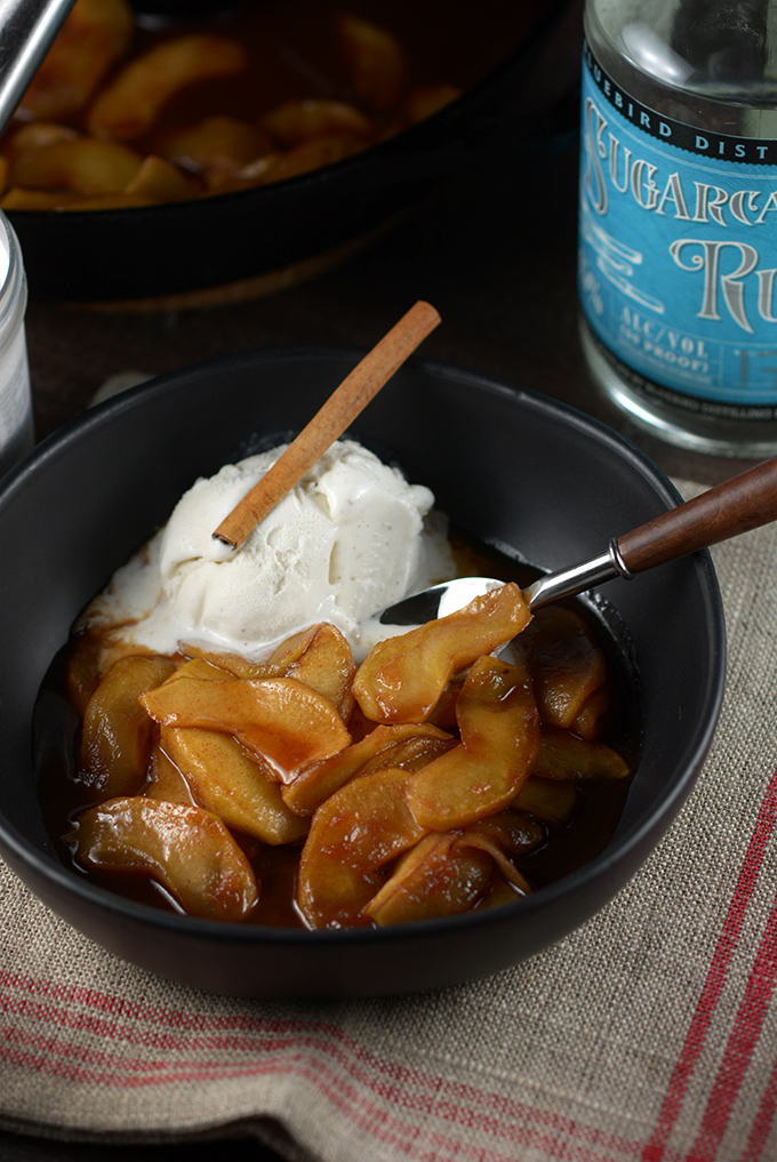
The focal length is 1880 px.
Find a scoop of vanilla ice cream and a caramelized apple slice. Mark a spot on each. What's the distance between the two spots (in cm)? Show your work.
Scoop of vanilla ice cream: at (280, 559), depth ≈ 45.3 cm
Caramelized apple slice: at (256, 716), depth ≈ 42.0 cm
Gap across the image ≈ 3.6 cm
Depth gap = 45.3 - 42.0 = 3.3 cm
Distance = √(gap across the image² + depth gap²) = √(3.6² + 3.3²) = 4.9 cm
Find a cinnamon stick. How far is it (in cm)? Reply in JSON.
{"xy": [330, 422], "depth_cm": 46.4}
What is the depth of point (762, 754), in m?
0.447
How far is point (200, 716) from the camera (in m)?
0.418
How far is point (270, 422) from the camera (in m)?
0.486
